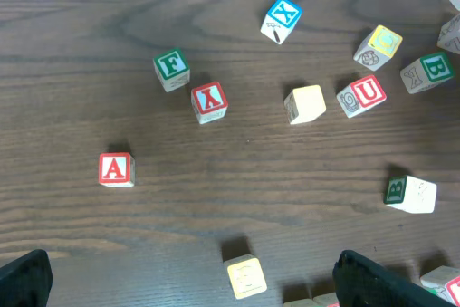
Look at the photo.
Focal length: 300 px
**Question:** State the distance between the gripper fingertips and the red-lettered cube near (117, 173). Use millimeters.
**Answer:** 205 millimeters

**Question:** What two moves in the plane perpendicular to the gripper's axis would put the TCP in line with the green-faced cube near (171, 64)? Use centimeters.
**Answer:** 2 centimeters left / 3 centimeters up

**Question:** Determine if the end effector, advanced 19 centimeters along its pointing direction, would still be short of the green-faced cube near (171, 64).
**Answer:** yes

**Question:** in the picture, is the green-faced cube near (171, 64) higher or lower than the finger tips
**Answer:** higher

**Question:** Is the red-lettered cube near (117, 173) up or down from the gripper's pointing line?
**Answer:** down

